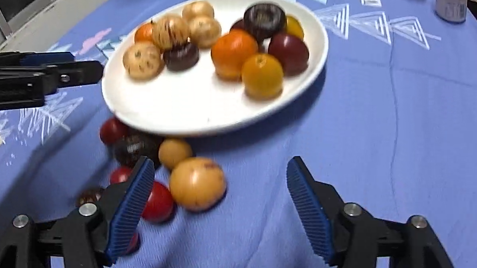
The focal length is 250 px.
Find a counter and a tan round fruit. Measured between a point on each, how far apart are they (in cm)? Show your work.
Counter: pixel (403, 116), depth ≈ 17.8 cm
Tan round fruit: pixel (197, 183), depth ≈ 15.8 cm
Offset in the image plane ≈ 18.7 cm
Depth offset = 17.8 - 15.8 = 2.0 cm
Total distance = √(offset in the image plane² + depth offset²) = √(18.7² + 2.0²) = 18.8 cm
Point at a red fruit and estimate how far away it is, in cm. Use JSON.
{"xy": [158, 202], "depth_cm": 15.5}
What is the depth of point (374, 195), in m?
0.141
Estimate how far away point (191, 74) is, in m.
0.274
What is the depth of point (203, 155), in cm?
20.2
